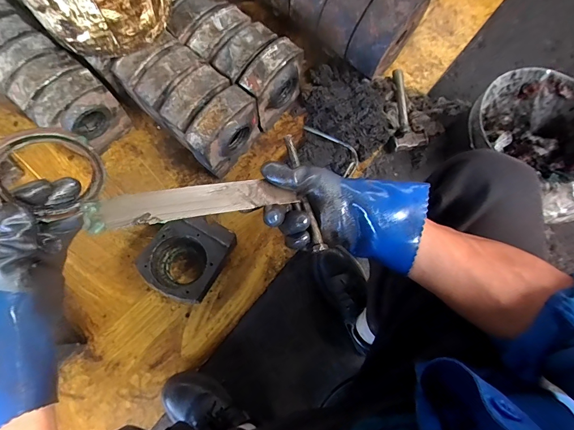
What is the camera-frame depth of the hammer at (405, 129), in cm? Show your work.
Edge pixels: (399, 69), (411, 149)
Physical span across the line of sight ~ 21.5 cm
Span in the image = sqrt((411 - 399)**2 + (149 - 69)**2) = 81 px
Focal length ~ 330 px
Depth = focal length * physical span / span in the image = 330 * 21.5 / 81 = 87.6 cm
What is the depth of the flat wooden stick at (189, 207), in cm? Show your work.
Edge pixels: (84, 223), (294, 192)
Physical span across the line of sight ~ 22.7 cm
Span in the image = sqrt((294 - 84)**2 + (223 - 192)**2) = 212 px
Depth = focal length * physical span / span in the image = 330 * 22.7 / 212 = 35.3 cm
